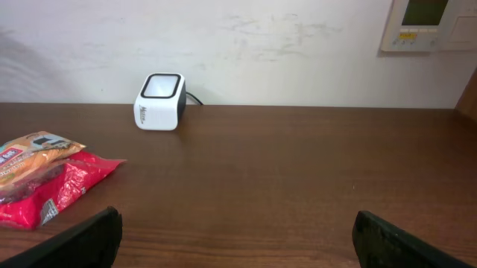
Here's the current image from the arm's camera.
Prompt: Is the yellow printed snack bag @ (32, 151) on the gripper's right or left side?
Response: left

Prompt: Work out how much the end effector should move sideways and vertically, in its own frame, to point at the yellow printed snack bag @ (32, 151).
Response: 30.9 centimetres to the left and 10.4 centimetres down

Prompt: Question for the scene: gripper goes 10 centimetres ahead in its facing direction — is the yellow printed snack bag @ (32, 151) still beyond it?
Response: yes

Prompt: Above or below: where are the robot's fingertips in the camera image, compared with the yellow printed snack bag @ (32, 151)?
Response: below

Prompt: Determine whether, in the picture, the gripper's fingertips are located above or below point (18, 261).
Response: above

